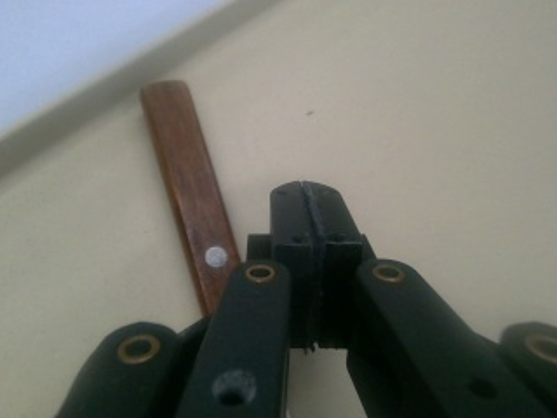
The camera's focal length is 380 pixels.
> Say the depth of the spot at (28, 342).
10.0 cm
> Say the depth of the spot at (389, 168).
14.8 cm
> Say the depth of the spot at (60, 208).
11.3 cm
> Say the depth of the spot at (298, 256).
8.0 cm
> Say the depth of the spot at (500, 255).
14.6 cm
